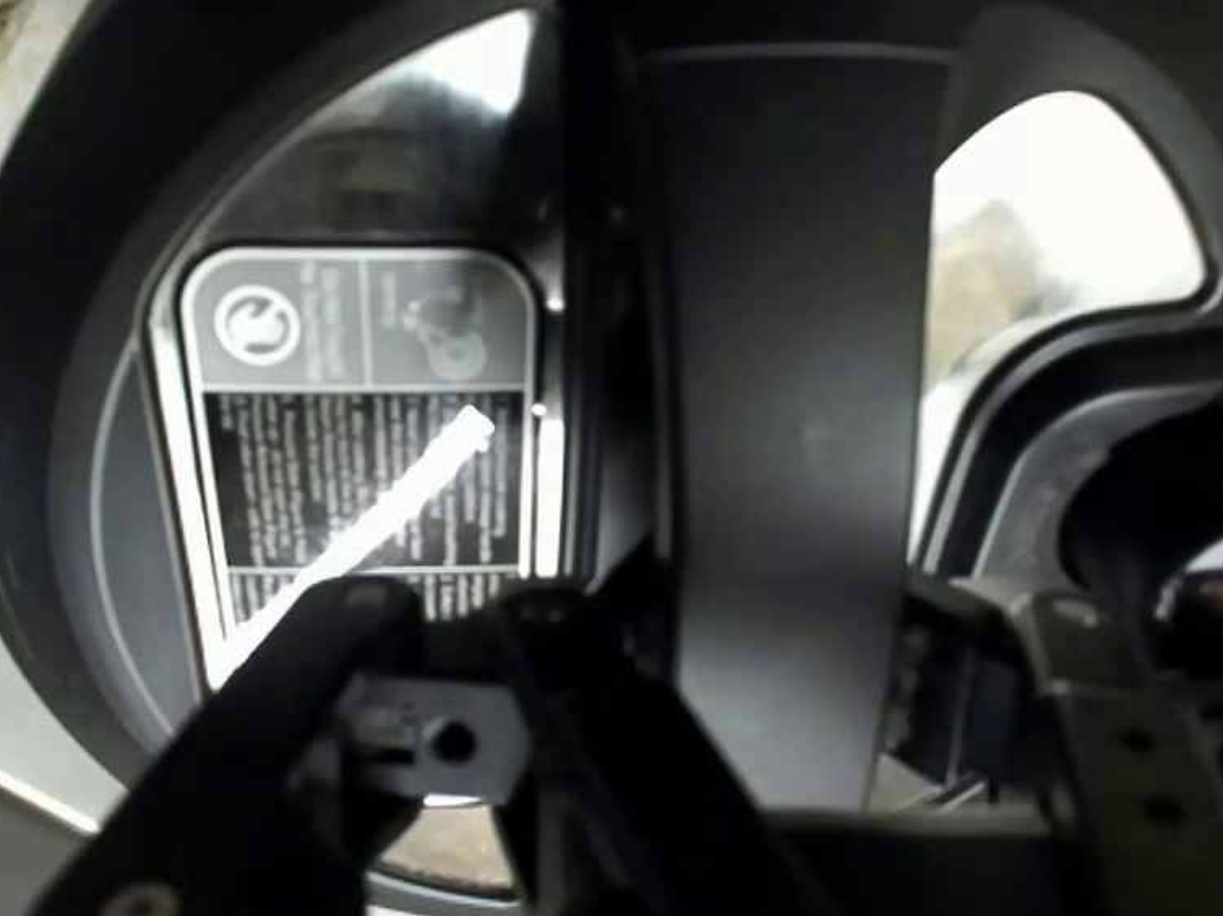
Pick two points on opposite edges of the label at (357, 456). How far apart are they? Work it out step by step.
Physical size ≈ 4.7 cm
Endpoints: (200, 467), (531, 444)
Size in pixels = √((531 - 200)² + (467 - 444)²) = 332 px
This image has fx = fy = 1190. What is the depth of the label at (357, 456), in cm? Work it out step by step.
Distance = focal length · physical size / size in pixels = 1190 · 4.7 / 332 = 16.8 cm
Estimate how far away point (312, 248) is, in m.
0.156
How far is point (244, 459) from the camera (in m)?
0.170
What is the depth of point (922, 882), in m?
0.089
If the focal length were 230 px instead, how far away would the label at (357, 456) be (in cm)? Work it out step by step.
Distance = focal length · physical size / size in pixels = 230 · 4.7 / 332 = 3.3 cm
